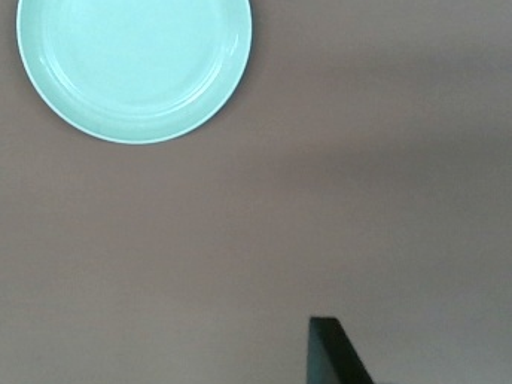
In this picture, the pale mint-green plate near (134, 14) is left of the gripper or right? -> Hmm, left.
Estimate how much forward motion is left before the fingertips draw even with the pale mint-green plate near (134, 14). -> The pale mint-green plate near (134, 14) is 35.5 cm ahead.
